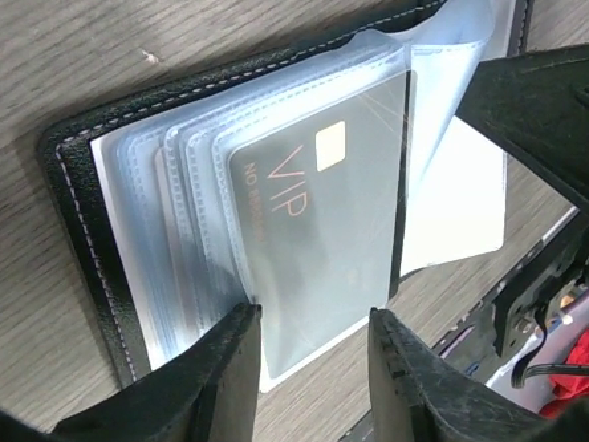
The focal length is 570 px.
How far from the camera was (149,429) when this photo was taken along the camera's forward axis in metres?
0.068

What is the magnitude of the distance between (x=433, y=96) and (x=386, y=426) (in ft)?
0.298

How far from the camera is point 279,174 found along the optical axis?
13.1cm

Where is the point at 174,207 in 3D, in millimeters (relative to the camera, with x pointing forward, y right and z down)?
(122, -25, -3)

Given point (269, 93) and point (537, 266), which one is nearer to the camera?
point (269, 93)

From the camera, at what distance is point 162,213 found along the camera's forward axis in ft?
0.399

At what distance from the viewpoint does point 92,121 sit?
4.15 inches

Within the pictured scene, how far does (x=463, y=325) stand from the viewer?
31.0 centimetres

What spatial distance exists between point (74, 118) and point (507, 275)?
26.9cm

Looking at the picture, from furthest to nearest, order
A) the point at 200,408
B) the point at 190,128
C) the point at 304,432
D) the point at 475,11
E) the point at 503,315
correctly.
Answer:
the point at 503,315
the point at 304,432
the point at 475,11
the point at 190,128
the point at 200,408

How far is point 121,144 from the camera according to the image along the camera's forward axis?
10.8 cm

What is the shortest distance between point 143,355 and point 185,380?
0.181 ft

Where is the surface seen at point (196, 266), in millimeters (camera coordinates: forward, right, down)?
(133, -22, 11)

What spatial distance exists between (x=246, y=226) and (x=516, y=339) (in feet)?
0.934

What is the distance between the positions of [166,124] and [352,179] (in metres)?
0.053

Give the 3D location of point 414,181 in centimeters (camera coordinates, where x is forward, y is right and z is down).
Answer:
(16.8, 3.5, -1.2)

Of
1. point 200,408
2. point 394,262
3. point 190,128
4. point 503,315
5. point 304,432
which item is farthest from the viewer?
point 503,315

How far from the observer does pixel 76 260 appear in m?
0.119

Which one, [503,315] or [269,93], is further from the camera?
[503,315]

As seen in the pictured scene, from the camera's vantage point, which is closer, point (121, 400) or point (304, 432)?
point (121, 400)

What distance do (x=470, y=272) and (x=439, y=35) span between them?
0.513 feet

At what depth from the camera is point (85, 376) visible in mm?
141

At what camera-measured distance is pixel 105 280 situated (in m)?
0.123
